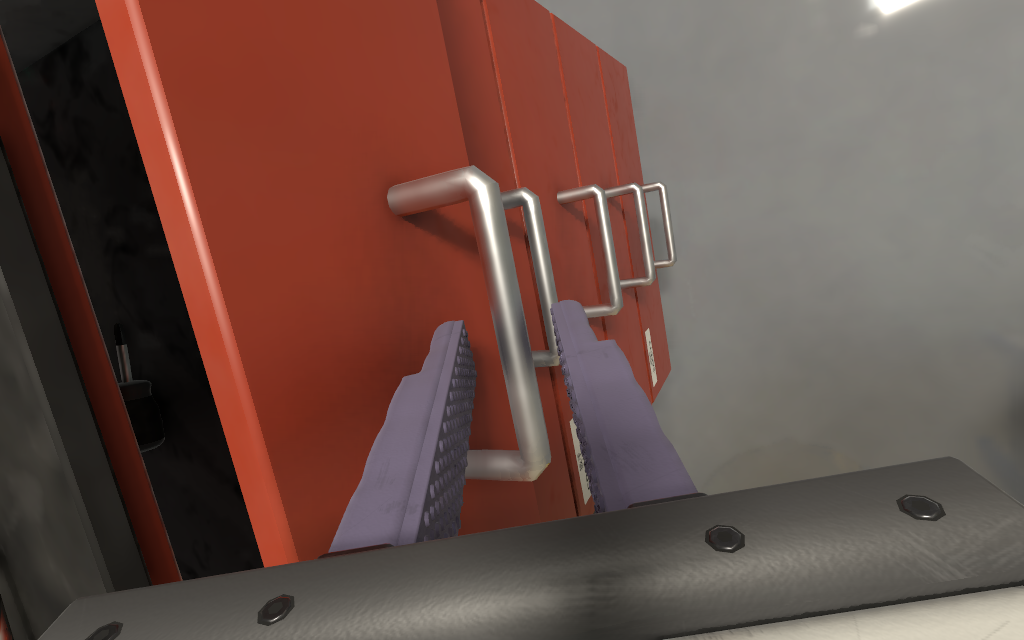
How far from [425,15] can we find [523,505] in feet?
0.778

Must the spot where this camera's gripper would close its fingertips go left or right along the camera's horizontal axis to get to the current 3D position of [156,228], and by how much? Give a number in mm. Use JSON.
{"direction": "left", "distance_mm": 233}

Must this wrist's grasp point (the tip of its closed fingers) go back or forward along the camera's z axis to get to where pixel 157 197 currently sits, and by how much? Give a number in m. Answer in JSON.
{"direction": "back", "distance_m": 0.069}

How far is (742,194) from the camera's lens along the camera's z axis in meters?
0.849

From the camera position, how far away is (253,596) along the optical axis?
0.073 m

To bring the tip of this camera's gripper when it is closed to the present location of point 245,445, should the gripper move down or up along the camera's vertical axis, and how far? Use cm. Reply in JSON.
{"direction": "down", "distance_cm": 2.7}

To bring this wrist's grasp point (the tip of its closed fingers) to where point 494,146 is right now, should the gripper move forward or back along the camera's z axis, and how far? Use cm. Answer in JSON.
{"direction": "forward", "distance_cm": 18.7}

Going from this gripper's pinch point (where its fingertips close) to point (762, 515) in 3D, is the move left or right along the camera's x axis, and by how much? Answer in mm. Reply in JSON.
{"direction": "right", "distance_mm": 32}

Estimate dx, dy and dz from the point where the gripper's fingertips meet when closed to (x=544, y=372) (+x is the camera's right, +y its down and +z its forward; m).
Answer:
(0.026, 0.035, 0.227)

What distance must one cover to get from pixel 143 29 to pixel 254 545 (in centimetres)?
36.2

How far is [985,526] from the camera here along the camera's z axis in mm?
62

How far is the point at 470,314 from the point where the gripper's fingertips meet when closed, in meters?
0.046

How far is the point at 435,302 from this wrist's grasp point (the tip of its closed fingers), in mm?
39

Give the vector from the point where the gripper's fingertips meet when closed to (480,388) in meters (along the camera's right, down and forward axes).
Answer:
(-0.015, 0.024, 0.042)

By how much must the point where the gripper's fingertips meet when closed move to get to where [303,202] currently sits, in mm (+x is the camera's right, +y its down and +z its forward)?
(-65, -44, -41)

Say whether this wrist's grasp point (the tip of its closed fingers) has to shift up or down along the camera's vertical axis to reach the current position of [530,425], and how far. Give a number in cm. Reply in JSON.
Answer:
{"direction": "down", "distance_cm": 3.2}

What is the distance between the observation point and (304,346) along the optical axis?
0.533ft

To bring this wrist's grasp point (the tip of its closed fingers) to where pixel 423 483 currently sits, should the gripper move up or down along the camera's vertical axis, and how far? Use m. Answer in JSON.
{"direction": "down", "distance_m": 0.026}

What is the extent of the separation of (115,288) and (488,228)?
342 mm

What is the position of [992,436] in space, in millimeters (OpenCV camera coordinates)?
(698, 169, 783)
